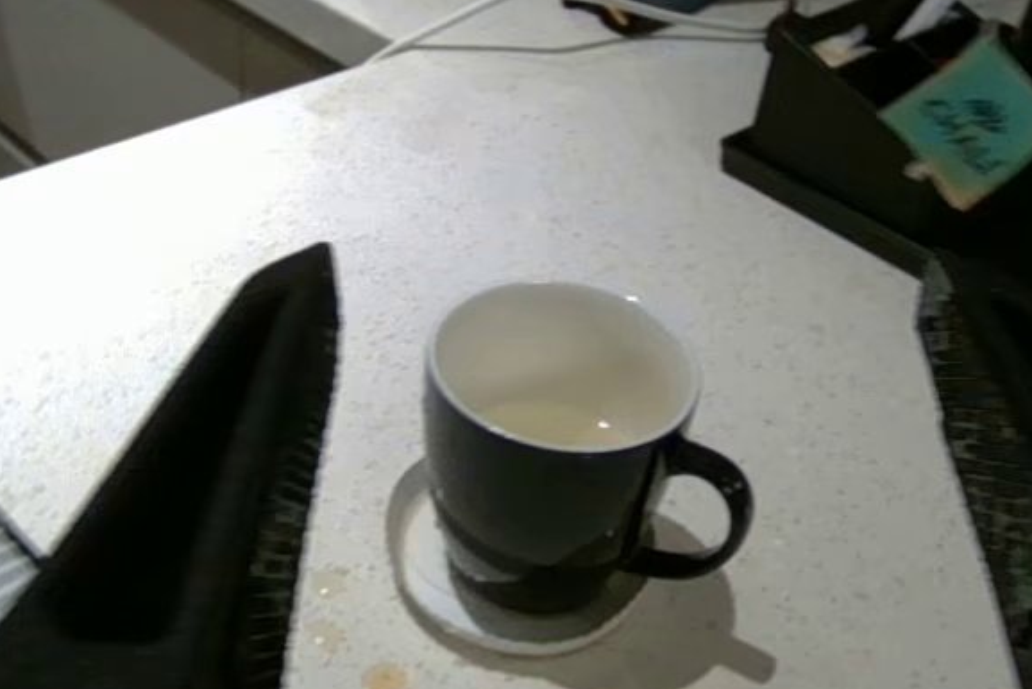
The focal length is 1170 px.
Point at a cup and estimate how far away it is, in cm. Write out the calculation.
Pixel: (560, 380)
Endpoints: (535, 282), (612, 575)
Size in the image = √((612 − 535)² + (575 − 282)²) = 303 px
Real size ≈ 10.7 cm
Depth = focal length × real size ÷ size in the image = 1170 × 10.7 ÷ 303 = 41.3 cm
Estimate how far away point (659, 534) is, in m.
0.46
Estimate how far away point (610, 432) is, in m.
0.42
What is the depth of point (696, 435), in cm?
50.7
